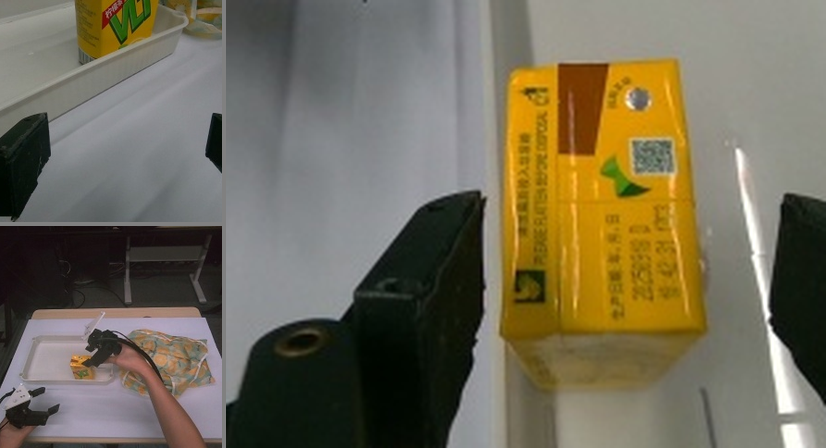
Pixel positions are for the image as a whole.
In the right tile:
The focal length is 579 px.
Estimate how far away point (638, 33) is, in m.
0.278
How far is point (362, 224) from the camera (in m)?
0.240
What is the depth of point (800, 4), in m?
0.283
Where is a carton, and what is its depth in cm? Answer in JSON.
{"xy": [602, 218], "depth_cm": 12.1}
